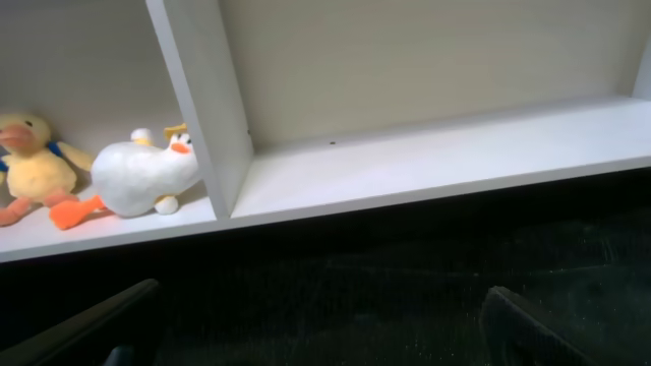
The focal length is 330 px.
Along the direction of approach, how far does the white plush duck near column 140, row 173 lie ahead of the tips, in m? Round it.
It's 0.22 meters.

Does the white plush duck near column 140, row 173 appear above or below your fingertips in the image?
The white plush duck near column 140, row 173 appears above the fingertips in the image.

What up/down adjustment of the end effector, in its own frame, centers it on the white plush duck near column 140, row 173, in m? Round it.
The gripper should go 0.07 meters down.

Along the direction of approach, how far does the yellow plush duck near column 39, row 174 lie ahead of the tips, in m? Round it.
It's 0.27 meters.

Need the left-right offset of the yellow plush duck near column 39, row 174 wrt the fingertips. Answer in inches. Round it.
I'd say 14 inches to the left.

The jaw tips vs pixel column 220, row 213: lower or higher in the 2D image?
In the 2D image, the jaw tips appear lower than pixel column 220, row 213.

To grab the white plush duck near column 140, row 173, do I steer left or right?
Should be left.

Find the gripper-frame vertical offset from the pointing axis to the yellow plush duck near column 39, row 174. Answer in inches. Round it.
Move the gripper 4 inches down.

